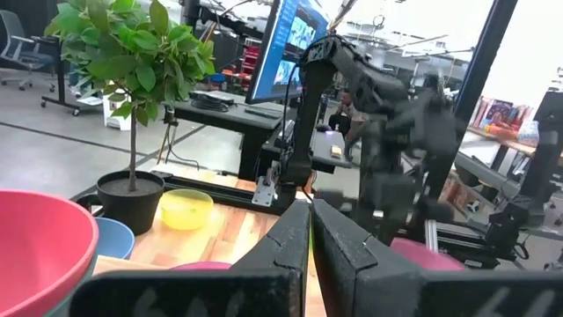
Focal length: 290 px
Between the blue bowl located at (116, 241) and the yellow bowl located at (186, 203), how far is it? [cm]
Somewhere around 22.5 cm.

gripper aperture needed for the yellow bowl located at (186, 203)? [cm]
Close to 10.6 cm.

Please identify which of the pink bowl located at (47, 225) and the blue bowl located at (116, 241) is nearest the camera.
The pink bowl is in front.

